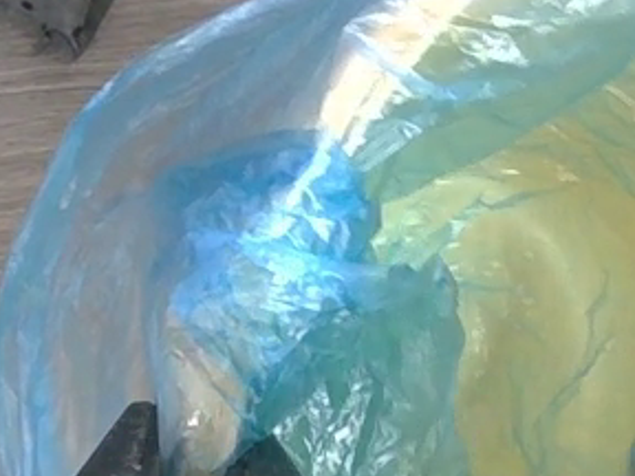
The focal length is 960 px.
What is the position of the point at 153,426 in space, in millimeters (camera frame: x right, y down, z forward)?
(-22, 25, 124)

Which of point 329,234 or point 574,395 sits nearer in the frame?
point 329,234

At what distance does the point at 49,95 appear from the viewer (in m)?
0.353

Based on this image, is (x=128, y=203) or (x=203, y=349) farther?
(x=128, y=203)

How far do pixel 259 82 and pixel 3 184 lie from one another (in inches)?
9.29

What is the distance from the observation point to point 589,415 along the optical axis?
13.01 inches

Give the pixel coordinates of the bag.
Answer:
[309,309]

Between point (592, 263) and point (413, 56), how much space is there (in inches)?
8.85

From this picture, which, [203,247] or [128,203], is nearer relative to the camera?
[203,247]

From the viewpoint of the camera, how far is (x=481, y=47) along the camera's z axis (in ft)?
0.450

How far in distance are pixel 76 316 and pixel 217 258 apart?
0.049m

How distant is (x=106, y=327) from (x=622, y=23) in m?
0.091

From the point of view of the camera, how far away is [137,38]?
365 mm

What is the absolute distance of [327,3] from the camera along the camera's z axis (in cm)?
13.7

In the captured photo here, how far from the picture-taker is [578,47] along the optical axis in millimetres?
151

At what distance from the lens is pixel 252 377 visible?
4.62 inches

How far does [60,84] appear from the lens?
1.164ft

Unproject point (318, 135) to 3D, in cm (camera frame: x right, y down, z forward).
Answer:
(0.0, -1.3, 12.3)
